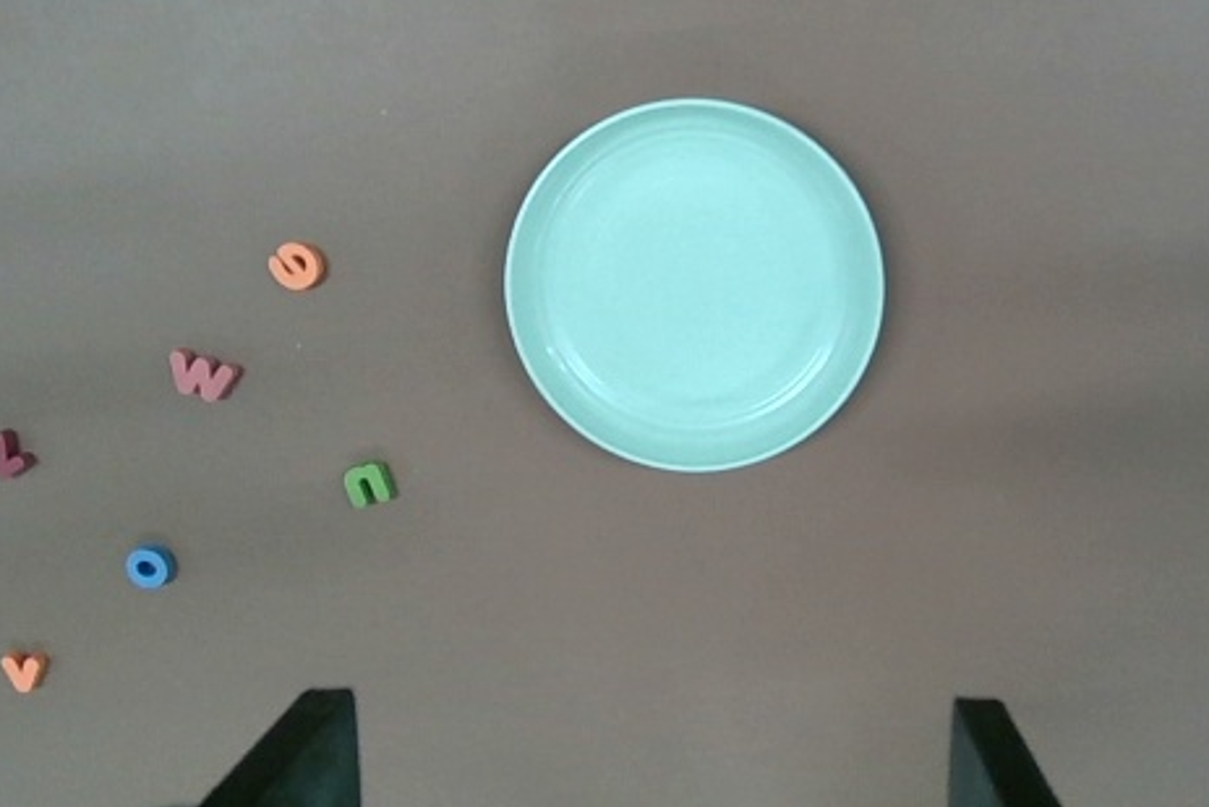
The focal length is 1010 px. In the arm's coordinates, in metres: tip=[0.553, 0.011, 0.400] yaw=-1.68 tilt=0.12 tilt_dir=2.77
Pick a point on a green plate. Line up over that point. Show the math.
Green plate: at (693, 285)
Where the gripper would land: (724, 297)
Error right in the image: about -0.017 m
Error up in the image: about 0.006 m
Image right, in the arm's axes = (cos(yaw), sin(yaw)) = (cos(-1.68), sin(-1.68)) = (-0.109, -0.994)
Image up, in the arm's axes = (-sin(yaw), cos(yaw)) = (0.994, -0.109)
Move = error right * image right + error up * image up = -0.017 * (-0.109, -0.994) + 0.006 * (0.994, -0.109) = (0.008, 0.016) m
Goal = tip + move = (0.553, 0.011) + (0.008, 0.016) = (0.561, 0.027) m
Length of the move = sqrt(0.008^2 + 0.016^2) = 0.018 m
Lined up already (within 0.02 m)? 0.018 < 0.02, so yes
